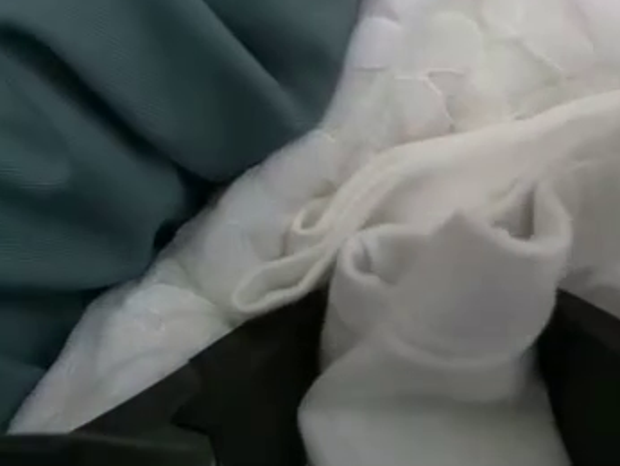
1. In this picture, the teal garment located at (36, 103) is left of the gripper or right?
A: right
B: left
B
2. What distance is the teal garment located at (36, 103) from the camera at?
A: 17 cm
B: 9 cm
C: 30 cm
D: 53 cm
B
